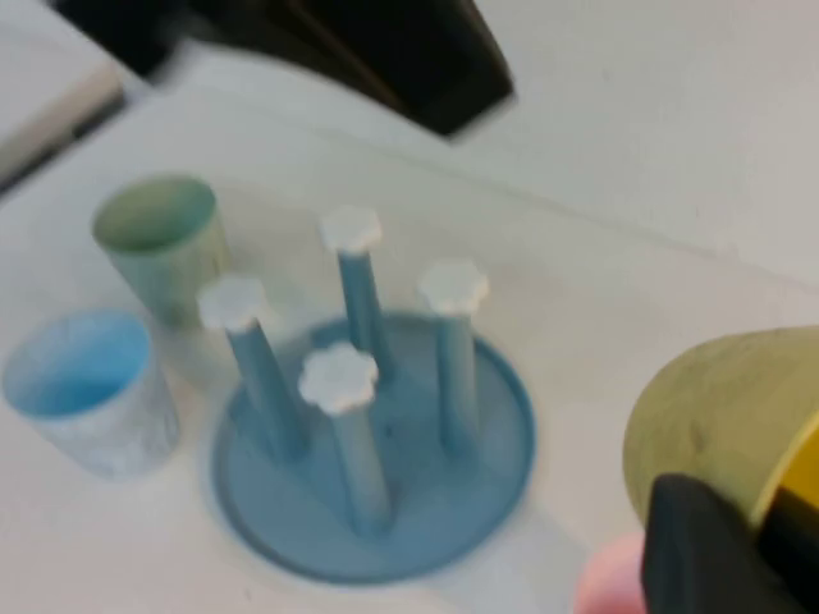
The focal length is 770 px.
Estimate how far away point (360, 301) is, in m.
0.424
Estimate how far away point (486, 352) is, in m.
0.495
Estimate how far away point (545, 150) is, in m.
0.564
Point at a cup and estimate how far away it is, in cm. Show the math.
Position in the image: (158, 229)
Endpoints: (127, 282), (216, 214)
Size in the image = √((216 − 127)² + (282 − 214)²) = 112 px
Real size ≈ 7.0 cm
Depth = focal length × real size ÷ size in the image = 770 × 7.0 ÷ 112 = 48.1 cm
